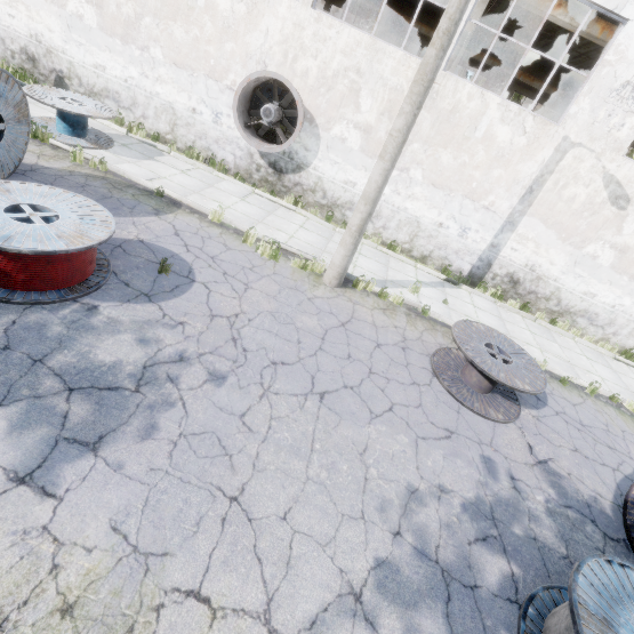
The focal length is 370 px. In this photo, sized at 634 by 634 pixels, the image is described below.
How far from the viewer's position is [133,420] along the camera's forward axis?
14.7ft

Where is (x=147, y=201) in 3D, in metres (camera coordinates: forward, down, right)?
(8.96, -2.83, -4.09)

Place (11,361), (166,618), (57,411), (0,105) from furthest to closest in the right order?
(0,105)
(11,361)
(57,411)
(166,618)

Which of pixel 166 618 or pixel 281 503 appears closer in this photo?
pixel 166 618

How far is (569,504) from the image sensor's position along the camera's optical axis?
234 inches

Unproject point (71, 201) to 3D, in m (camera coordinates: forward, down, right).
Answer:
(6.07, -1.90, -3.99)

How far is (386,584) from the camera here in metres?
4.04

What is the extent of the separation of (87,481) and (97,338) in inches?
81.9

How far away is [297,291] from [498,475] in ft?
16.8

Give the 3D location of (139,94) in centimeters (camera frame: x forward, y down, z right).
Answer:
(1206, -742, -585)

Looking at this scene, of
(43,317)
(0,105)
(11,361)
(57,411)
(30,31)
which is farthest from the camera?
(30,31)

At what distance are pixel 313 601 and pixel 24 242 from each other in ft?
17.9

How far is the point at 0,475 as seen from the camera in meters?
3.62

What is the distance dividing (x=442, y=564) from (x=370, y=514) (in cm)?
99

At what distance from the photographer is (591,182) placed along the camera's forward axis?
34.1 ft

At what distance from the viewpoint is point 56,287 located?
557 cm

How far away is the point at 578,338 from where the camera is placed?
479 inches

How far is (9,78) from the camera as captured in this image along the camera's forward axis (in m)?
6.66

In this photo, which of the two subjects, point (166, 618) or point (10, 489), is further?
point (10, 489)

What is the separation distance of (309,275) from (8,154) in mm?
6454

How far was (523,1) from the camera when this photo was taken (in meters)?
10.8

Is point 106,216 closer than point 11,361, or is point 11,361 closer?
point 11,361

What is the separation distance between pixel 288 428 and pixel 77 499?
241 centimetres
